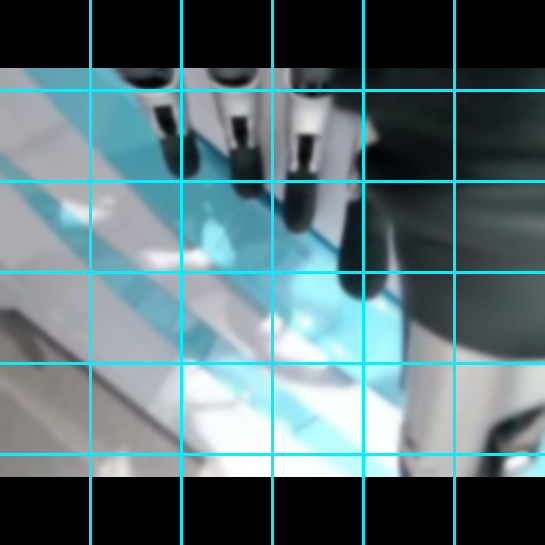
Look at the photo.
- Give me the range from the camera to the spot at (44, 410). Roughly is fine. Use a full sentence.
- Looking through the camera, the spot at (44, 410) is about 515 mm away.
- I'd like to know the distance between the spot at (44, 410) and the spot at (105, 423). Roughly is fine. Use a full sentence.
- The estimated distance from the spot at (105, 423) to the spot at (44, 410) is 78 mm.
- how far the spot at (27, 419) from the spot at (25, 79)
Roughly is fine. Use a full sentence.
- The distance of the spot at (27, 419) from the spot at (25, 79) is about 468 mm.
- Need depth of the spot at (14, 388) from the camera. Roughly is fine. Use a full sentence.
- The camera's distance to the spot at (14, 388) comes out to 512 mm.
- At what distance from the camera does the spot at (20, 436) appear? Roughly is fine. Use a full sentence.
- The range from the camera to the spot at (20, 436) is 490 mm.
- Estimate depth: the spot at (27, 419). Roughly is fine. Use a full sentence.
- The spot at (27, 419) lies at roughly 502 mm from the camera.
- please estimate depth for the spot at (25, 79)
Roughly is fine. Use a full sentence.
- As far as I can tell, the spot at (25, 79) is 182 mm from the camera.
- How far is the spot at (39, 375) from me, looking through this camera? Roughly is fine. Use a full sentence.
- Looking through the camera, the spot at (39, 375) is about 531 mm away.
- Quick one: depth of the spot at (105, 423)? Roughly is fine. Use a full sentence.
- The spot at (105, 423) sits 538 mm from the camera.
